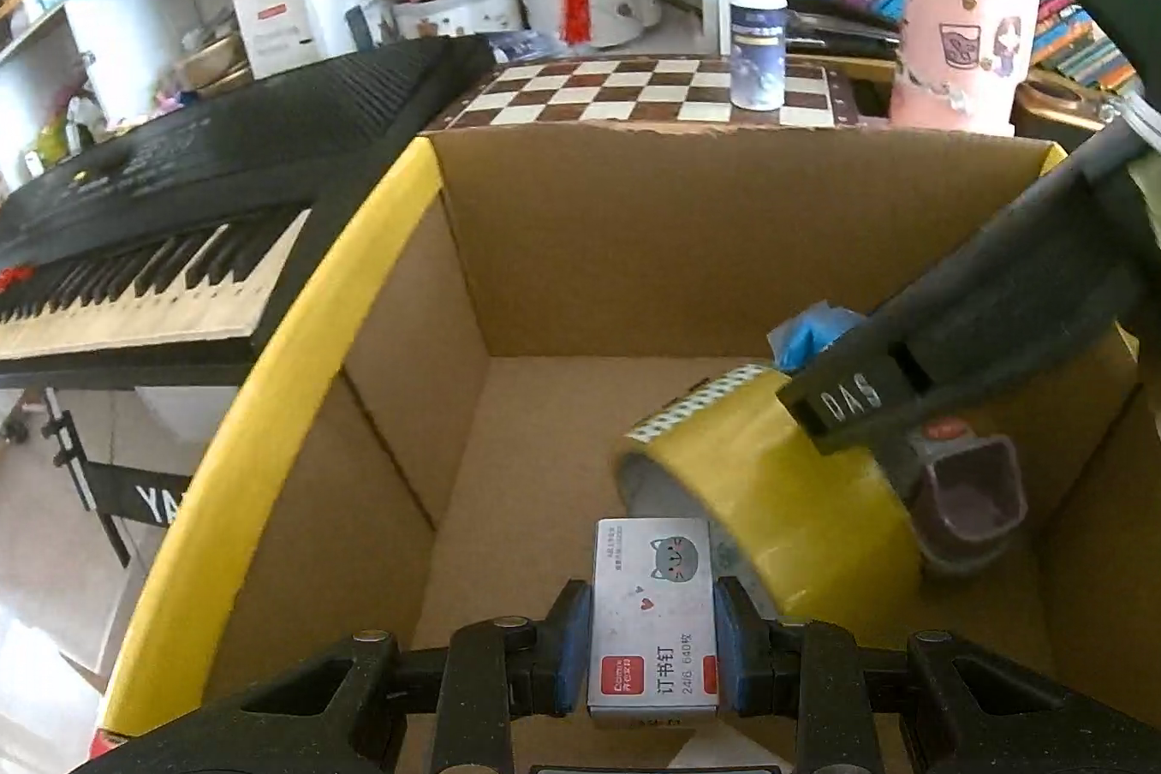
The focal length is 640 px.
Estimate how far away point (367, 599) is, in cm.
17.6
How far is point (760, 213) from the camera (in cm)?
21.9
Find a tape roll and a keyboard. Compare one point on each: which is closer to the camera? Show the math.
Tape roll: at (809, 526), depth ≈ 14.0 cm
Keyboard: at (157, 256), depth ≈ 38.0 cm
Comparison: 14.0 < 38.0
Closer to the camera: tape roll
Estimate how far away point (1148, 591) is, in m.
0.133
